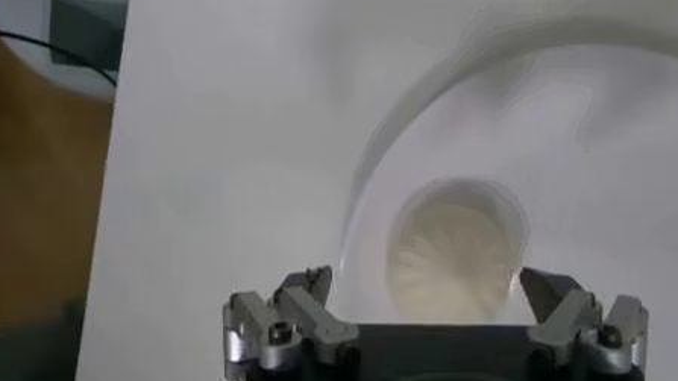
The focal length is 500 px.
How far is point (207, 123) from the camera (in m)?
0.347
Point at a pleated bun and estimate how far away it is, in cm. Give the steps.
Position in the image: (457, 254)
Edge pixels: (389, 258), (510, 266)
Span in the image = sqrt((510 - 389)^2 + (266 - 258)^2) = 121 px
Real span: about 7.4 cm
Distance = focal length * real span / span in the image = 500 * 7.4 / 121 = 30.6 cm
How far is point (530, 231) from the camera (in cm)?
32.9
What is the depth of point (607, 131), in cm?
31.9
